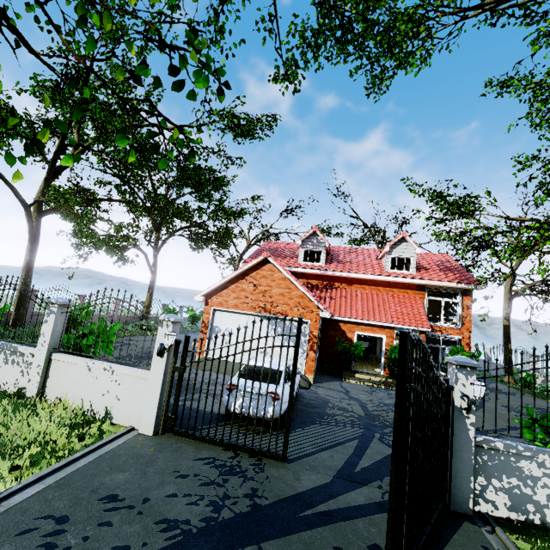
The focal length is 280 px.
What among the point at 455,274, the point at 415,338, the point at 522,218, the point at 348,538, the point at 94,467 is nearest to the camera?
the point at 415,338

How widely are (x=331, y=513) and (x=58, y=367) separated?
6.98 m

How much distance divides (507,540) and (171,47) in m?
7.57

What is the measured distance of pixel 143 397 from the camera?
20.7 feet

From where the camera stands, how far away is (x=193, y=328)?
31.6 meters

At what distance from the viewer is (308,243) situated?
66.0ft

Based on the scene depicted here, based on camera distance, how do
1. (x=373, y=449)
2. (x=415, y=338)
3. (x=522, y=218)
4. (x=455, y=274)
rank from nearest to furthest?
(x=415, y=338) < (x=373, y=449) < (x=522, y=218) < (x=455, y=274)

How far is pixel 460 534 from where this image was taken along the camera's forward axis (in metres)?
4.23

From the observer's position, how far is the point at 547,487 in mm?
4707

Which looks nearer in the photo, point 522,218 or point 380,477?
point 380,477

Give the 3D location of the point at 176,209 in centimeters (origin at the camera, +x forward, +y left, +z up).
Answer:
(2028, 726, 485)

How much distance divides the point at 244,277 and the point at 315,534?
11292 millimetres

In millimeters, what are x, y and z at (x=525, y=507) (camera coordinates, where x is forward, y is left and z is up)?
(4719, -4298, -3989)

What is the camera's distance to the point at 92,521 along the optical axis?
3568mm

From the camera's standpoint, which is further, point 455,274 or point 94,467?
point 455,274

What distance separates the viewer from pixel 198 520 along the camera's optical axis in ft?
12.5

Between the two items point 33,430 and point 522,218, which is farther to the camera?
point 522,218

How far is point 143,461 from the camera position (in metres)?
5.03

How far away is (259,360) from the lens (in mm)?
8695

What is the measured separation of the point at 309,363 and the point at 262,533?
31.0ft

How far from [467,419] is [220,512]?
4.47m

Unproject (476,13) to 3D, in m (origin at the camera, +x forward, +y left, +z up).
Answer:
(9.94, -7.28, 9.46)

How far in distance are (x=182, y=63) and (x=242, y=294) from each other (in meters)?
12.3
